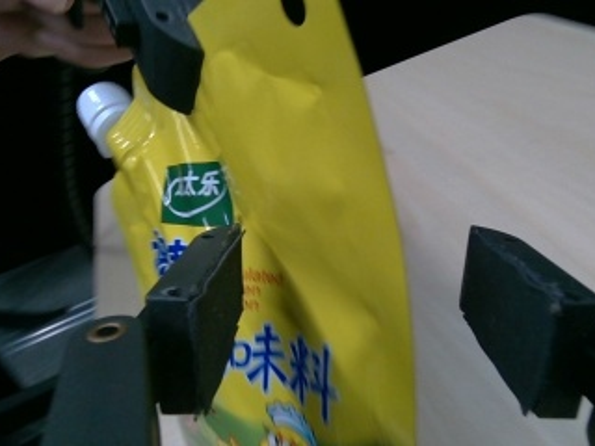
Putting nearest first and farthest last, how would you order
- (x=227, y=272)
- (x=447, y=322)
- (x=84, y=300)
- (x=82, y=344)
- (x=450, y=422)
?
(x=82, y=344)
(x=227, y=272)
(x=450, y=422)
(x=447, y=322)
(x=84, y=300)

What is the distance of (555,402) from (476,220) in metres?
0.246

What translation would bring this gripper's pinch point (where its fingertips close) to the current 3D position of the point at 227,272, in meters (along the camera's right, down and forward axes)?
(-0.028, 0.004, -0.028)

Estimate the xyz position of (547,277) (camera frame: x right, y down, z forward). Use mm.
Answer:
(45, 10, 70)

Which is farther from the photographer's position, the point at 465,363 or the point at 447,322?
the point at 447,322

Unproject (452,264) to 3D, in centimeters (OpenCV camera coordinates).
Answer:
(10.7, 2.9, 27.4)

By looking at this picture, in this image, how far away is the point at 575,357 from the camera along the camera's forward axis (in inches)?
2.62

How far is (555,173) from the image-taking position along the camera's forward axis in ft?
1.014

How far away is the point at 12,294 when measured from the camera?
1.310 m

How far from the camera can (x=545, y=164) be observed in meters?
0.319

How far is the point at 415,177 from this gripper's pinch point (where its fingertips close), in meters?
0.254

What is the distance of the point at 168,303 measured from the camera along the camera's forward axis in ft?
0.219

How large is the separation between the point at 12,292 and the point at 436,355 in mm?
1478

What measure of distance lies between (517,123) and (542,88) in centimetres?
6.8

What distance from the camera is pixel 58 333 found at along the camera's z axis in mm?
1151

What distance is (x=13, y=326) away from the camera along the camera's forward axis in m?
1.177

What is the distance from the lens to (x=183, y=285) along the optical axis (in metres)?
0.071

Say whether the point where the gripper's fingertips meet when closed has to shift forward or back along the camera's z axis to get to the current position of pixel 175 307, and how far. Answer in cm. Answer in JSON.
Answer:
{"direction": "back", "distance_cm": 4.5}

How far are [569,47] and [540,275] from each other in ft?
1.626

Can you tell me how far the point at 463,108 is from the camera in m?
0.402

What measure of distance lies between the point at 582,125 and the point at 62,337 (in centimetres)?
127.0

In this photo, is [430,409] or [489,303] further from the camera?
[430,409]

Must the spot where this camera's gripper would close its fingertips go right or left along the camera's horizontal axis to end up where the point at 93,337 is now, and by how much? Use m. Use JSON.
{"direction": "left", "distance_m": 0.045}

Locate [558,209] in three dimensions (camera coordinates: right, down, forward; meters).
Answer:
(0.189, -0.010, 0.284)

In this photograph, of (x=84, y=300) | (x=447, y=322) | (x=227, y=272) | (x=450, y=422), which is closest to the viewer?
(x=227, y=272)

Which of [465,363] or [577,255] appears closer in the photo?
[465,363]
